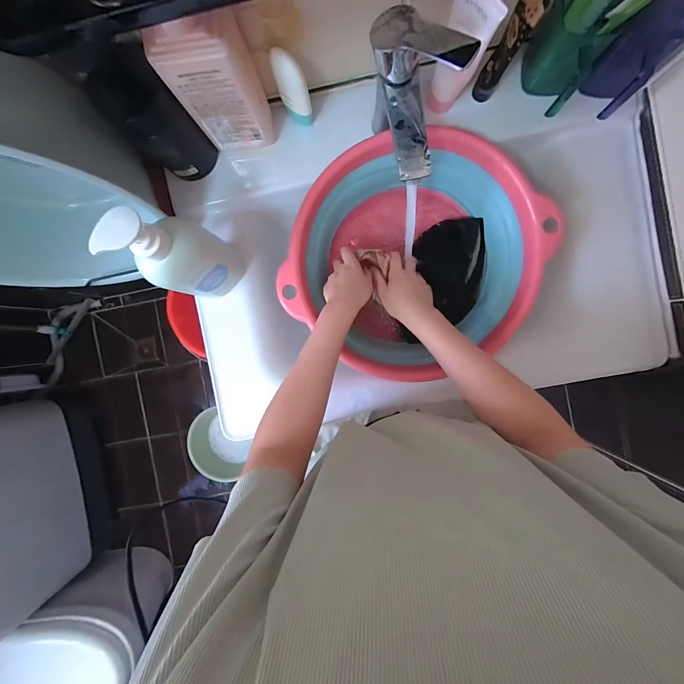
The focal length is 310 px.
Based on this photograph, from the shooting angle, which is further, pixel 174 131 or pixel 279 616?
pixel 174 131

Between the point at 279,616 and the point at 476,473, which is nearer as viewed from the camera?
the point at 279,616

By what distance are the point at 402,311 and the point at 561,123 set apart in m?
0.358

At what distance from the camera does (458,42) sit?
30.1 cm

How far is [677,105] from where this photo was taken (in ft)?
1.322

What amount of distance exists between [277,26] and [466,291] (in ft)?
1.435

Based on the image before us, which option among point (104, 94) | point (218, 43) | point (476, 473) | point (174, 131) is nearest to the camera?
point (476, 473)

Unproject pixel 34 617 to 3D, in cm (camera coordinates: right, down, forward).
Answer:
(-109.8, 98.1, 111.2)

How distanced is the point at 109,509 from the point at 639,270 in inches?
79.26

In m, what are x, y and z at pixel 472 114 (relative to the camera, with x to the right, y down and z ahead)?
(0.204, -0.356, 0.488)

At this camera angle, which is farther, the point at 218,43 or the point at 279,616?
the point at 218,43

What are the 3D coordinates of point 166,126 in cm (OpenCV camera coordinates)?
(-21.7, -26.6, 38.5)

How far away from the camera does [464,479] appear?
0.262m

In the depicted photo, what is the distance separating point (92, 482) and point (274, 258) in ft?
4.970

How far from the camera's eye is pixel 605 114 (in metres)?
0.427

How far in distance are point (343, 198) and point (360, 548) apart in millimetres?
457

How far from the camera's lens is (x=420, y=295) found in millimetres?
456

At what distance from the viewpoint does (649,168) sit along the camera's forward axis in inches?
17.86

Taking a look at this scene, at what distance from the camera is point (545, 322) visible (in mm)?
488

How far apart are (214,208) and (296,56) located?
23.5 cm

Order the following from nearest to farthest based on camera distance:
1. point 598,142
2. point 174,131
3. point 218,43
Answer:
point 218,43 < point 174,131 < point 598,142

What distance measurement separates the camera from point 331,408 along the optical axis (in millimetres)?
491

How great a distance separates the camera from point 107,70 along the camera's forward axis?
315mm
